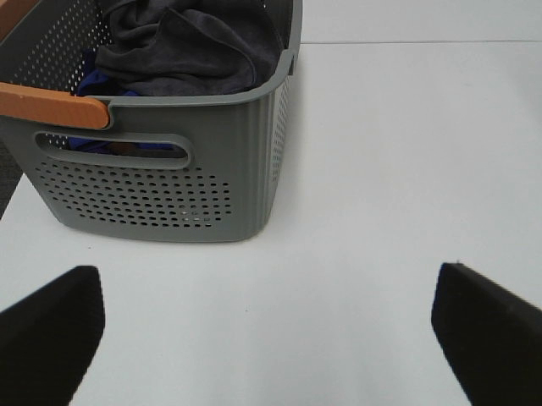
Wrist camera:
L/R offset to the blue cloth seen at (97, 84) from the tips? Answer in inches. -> Left 7.6 in
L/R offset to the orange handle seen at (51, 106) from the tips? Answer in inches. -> Left 5.7 in
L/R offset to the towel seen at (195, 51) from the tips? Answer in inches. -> Left 3.1 in
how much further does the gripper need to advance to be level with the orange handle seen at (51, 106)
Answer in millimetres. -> 185 mm
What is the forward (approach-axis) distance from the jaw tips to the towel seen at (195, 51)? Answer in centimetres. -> 40.3 cm
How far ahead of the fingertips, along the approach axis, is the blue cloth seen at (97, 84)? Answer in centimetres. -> 40.0 cm
